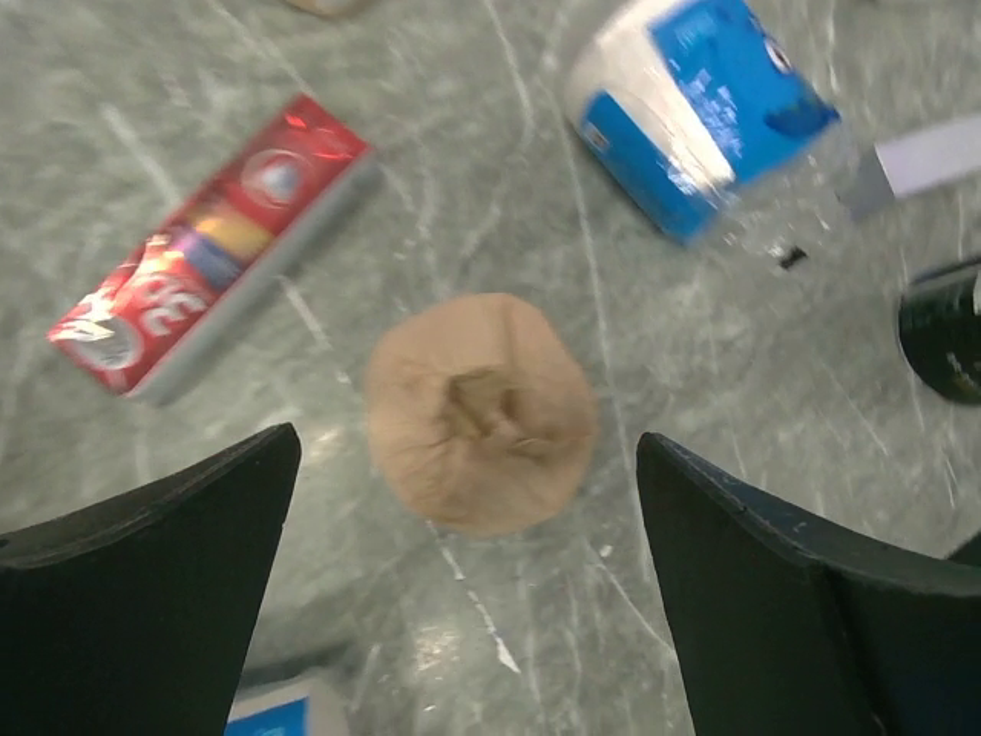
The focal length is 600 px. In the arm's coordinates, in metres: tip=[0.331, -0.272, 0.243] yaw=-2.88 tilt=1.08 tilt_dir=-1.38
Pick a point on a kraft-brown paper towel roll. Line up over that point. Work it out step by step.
Kraft-brown paper towel roll: pixel (482, 405)
Going straight down, the gripper lands at: (437, 462)
Error right in the image ≈ 0.019 m
Error up in the image ≈ 0.026 m
Image right, in the arm's axes = (cos(yaw), sin(yaw)) = (cos(-2.88), sin(-2.88)) = (-0.966, -0.259)
Image up, in the arm's axes = (-sin(yaw), cos(yaw)) = (0.259, -0.966)
Move = error right × image right + error up × image up = 0.019 × (-0.966, -0.259) + 0.026 × (0.259, -0.966) = (-0.012, -0.030) m
New position = tip + move = (0.331, -0.272) + (-0.012, -0.030) = (0.319, -0.302) m
Distance to move = √((-0.012)² + (-0.030)²) = 0.032 m
Lined up before the move (within 0.02 m)? 0.032 ≥ 0.02, so no
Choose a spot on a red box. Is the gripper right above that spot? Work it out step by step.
Red box: pixel (247, 226)
Going straight down, the gripper lands at: (437, 462)
Error right in the image ≈ -0.108 m
Error up in the image ≈ 0.131 m
Image right, in the arm's axes = (cos(yaw), sin(yaw)) = (cos(-2.88), sin(-2.88)) = (-0.966, -0.259)
Image up, in the arm's axes = (-sin(yaw), cos(yaw)) = (0.259, -0.966)
Move = error right × image right + error up × image up = -0.108 × (-0.966, -0.259) + 0.131 × (0.259, -0.966) = (0.138, -0.099) m
New position = tip + move = (0.331, -0.272) + (0.138, -0.099) = (0.469, -0.371) m
Distance to move = √(0.138² + (-0.099)²) = 0.170 m
Lined up (within 0.02 m)? 0.170 ≥ 0.02, so no
